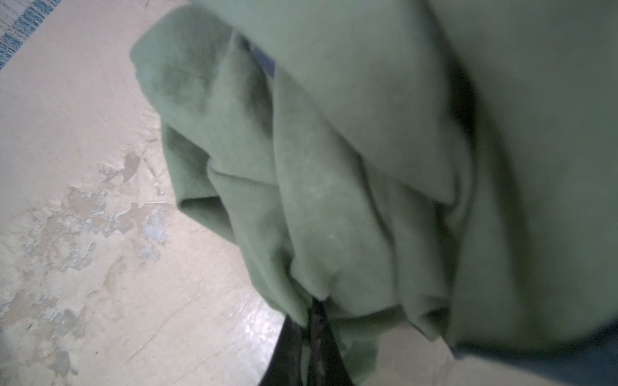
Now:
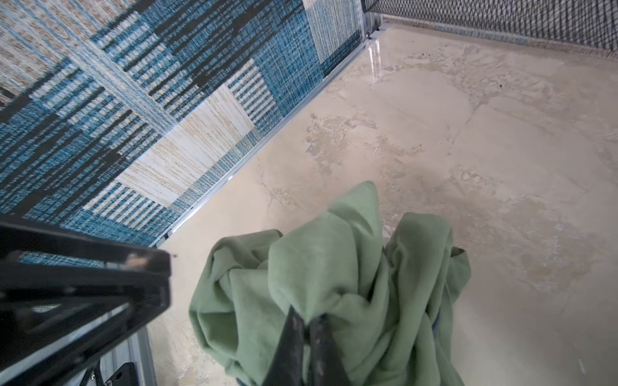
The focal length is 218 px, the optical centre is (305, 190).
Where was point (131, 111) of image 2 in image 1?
out of view
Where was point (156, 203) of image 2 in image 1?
out of view
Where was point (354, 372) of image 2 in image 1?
moved
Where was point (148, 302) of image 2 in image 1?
moved
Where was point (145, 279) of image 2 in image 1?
moved
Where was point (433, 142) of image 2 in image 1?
out of view
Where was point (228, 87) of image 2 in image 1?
out of view
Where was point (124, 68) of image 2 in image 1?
out of view
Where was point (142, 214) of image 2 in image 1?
out of view
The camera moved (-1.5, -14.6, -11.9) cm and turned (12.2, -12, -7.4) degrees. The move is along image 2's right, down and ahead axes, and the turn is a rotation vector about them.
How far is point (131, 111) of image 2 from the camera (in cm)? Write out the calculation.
Match in image 1: out of view, so can't triangulate
Estimated depth: about 34.8 cm
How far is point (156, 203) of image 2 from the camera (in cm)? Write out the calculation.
Match in image 1: out of view, so can't triangulate
Estimated depth: about 45.1 cm
